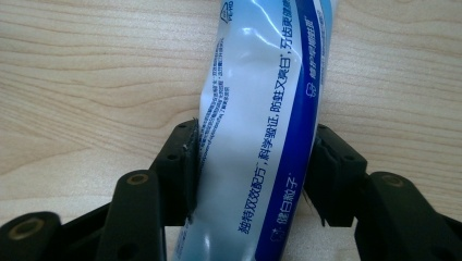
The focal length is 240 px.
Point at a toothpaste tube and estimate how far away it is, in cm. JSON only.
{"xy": [262, 90], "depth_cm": 7.2}
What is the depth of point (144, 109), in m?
0.112
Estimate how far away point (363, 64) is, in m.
0.108
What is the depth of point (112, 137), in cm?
11.3
